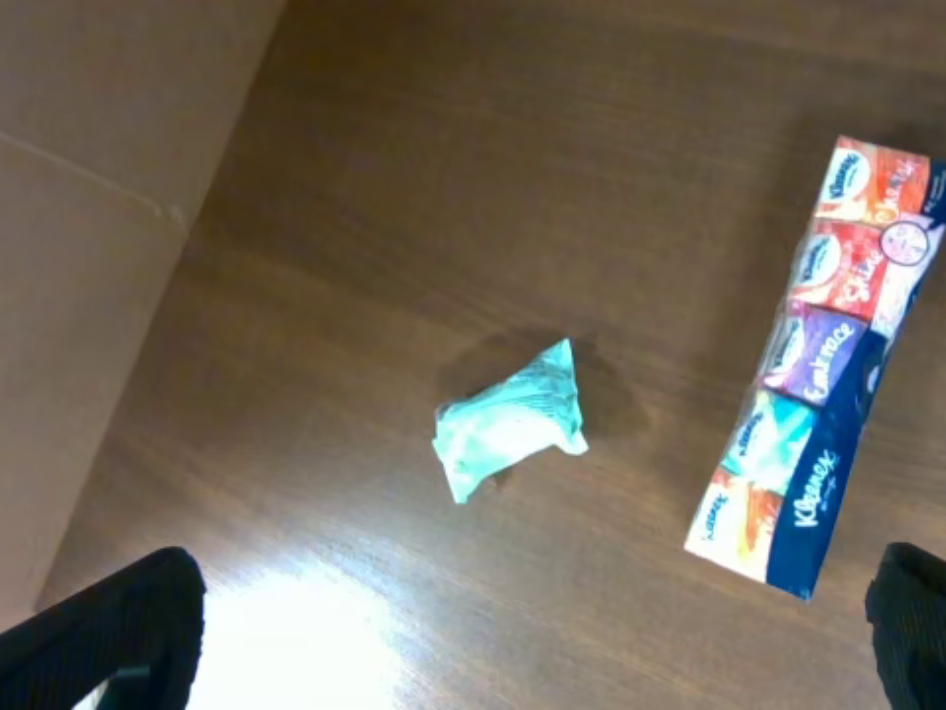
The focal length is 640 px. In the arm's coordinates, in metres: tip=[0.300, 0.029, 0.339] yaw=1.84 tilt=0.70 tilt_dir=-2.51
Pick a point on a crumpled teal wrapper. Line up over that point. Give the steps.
Crumpled teal wrapper: pixel (511, 419)
Going straight down, the gripper lands at: (703, 509)
Error right in the image ~ -0.126 m
Error up in the image ~ 0.057 m
Image right, in the arm's axes = (cos(yaw), sin(yaw)) = (cos(1.84), sin(1.84)) = (-0.266, 0.964)
Image up, in the arm's axes = (-sin(yaw), cos(yaw)) = (-0.964, -0.266)
Move = error right * image right + error up * image up = -0.126 * (-0.266, 0.964) + 0.057 * (-0.964, -0.266) = (-0.021, -0.137) m
Target = tip + move = (0.300, 0.029) + (-0.021, -0.137) = (0.279, -0.108) m
Length of the move = sqrt((-0.021)**2 + (-0.137)**2) = 0.139 m
Lined up already (within 0.02 m)? 0.139 >= 0.02, so no
